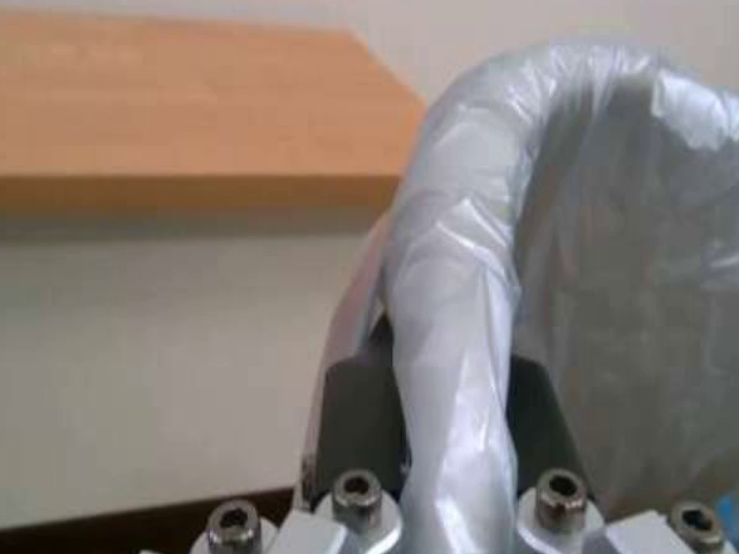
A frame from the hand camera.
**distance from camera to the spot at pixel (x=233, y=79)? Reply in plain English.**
The depth of the spot at pixel (x=233, y=79) is 44 cm.

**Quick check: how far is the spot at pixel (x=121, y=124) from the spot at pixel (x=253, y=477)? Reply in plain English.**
As the crow flies, the spot at pixel (x=121, y=124) to the spot at pixel (x=253, y=477) is 17 cm.

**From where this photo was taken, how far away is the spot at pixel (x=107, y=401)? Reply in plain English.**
The spot at pixel (x=107, y=401) sits 33 cm from the camera.

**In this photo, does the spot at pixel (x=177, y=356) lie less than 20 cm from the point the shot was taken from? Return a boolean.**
False

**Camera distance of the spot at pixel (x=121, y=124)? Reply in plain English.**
The spot at pixel (x=121, y=124) is at a depth of 34 cm.

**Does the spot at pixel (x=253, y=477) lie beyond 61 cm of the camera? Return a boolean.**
False

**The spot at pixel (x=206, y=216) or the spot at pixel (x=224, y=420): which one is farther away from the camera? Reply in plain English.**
In terms of distance to the camera, between the spot at pixel (x=206, y=216) and the spot at pixel (x=224, y=420) the larger belongs to the spot at pixel (x=224, y=420).

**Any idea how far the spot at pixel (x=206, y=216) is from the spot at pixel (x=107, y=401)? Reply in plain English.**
The real-world distance between the spot at pixel (x=206, y=216) and the spot at pixel (x=107, y=401) is approximately 10 cm.

